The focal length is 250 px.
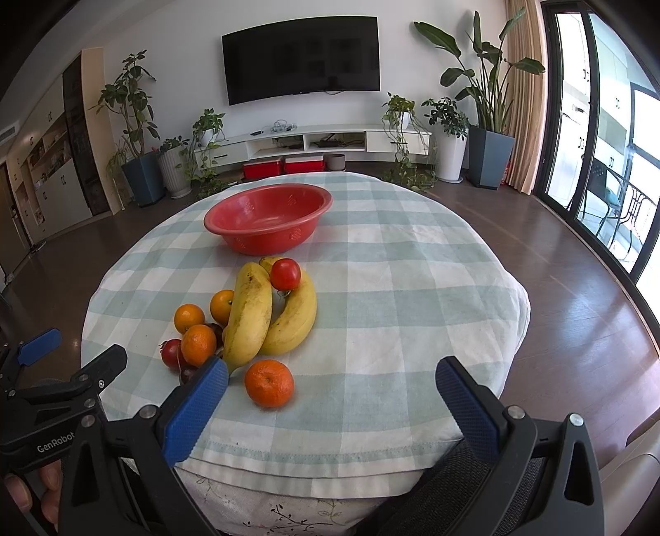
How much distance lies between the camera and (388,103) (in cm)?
162.0

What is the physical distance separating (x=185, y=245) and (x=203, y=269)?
10.6 cm

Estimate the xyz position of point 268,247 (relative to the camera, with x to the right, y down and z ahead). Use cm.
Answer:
(-8.0, -5.0, 31.4)

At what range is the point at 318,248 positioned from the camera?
13.61 inches

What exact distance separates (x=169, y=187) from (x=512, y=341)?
268.0 centimetres

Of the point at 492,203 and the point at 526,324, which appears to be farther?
the point at 492,203

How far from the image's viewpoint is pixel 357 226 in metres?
0.386

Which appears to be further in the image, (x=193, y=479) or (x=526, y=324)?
(x=526, y=324)

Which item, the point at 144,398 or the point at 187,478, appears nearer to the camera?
the point at 187,478

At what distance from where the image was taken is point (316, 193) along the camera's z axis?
0.384 meters

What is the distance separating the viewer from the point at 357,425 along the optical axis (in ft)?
0.525

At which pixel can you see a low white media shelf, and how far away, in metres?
(313, 142), 1.969 metres

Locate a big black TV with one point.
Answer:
[301, 58]

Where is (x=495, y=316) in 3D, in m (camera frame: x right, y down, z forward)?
(0.171, 0.031, 0.222)

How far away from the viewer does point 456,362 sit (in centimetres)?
9.3

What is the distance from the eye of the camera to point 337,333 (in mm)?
229

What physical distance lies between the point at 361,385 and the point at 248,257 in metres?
0.235

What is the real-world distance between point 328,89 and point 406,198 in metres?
1.946

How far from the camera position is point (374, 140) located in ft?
5.671
